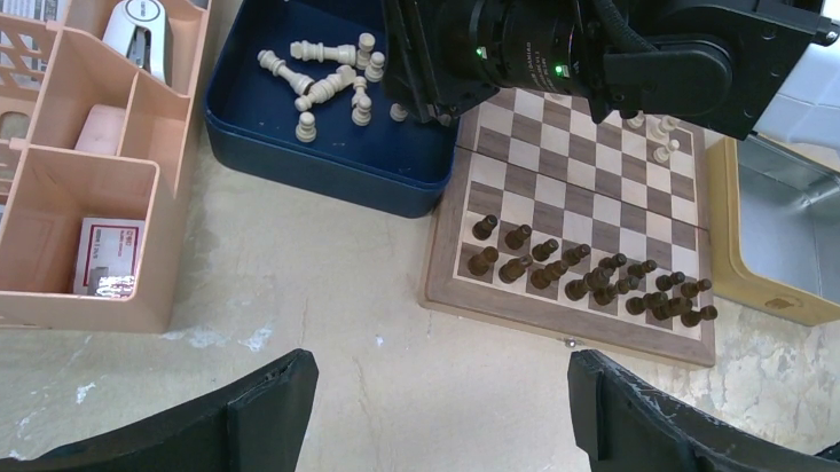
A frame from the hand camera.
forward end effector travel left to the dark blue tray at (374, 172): 22.5 cm
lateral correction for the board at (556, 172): right: 8.6 cm
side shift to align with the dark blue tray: left: 6.6 cm
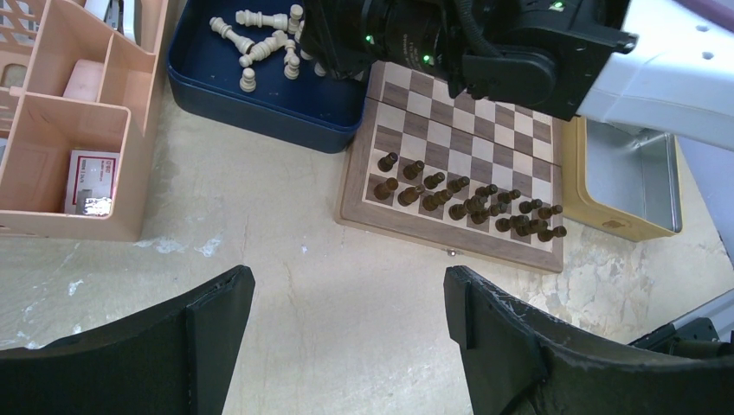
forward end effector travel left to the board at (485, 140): 29.6 cm
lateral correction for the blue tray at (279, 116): left: 8.0 cm
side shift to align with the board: right: 14.8 cm
